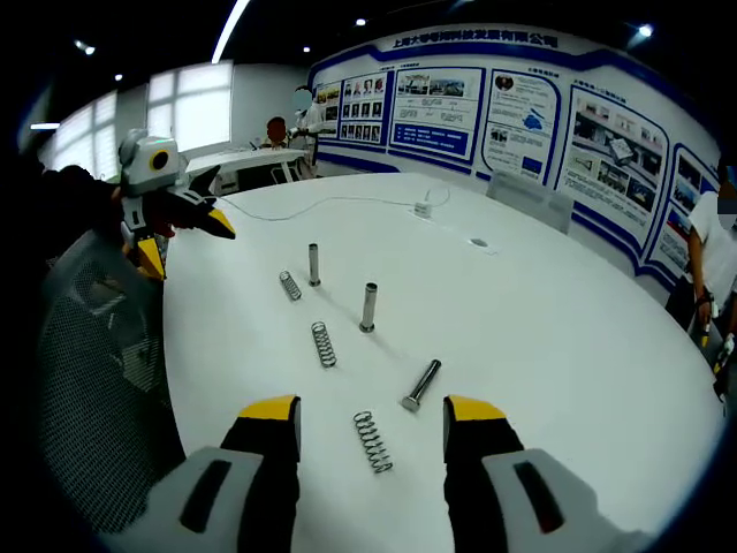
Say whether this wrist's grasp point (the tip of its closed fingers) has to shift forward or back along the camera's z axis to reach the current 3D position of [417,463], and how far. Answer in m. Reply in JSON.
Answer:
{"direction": "forward", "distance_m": 0.024}

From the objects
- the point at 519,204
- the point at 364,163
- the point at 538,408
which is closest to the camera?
the point at 538,408

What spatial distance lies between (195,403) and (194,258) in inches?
11.68

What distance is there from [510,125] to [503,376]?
2.21 metres

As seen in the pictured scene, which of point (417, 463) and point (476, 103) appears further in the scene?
point (476, 103)

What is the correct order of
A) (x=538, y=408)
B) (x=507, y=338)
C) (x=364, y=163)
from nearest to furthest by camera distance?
(x=538, y=408) → (x=507, y=338) → (x=364, y=163)

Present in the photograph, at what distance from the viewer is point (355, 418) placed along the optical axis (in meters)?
0.18

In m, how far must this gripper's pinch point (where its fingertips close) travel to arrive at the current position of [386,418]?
0.08

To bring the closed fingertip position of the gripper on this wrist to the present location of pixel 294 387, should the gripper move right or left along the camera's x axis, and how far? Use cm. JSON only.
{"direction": "left", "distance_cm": 7.5}

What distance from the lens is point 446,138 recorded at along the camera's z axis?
2084mm

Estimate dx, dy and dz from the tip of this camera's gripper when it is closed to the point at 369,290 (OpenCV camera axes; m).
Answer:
(-0.008, -0.055, 0.108)

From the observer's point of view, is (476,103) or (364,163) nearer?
(476,103)

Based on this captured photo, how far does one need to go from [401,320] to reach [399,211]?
1.320 feet

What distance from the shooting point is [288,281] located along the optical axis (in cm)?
31.2

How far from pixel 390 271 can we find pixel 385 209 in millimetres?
307

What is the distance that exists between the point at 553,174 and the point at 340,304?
2091mm

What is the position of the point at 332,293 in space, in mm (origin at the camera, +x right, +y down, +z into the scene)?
(-53, 12, 314)

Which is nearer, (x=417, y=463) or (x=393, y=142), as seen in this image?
(x=417, y=463)

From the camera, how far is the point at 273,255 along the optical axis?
381 millimetres

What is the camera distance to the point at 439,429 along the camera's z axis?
0.17 m

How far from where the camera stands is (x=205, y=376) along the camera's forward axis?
0.19m

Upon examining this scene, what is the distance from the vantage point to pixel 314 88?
11.060ft

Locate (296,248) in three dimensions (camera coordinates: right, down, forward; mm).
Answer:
(-133, -63, 405)

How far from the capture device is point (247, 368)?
205 mm

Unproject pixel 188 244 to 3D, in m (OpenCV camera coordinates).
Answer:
(-0.384, -0.082, 0.393)

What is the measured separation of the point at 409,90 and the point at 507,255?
270.6 centimetres

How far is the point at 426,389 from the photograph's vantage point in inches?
8.20
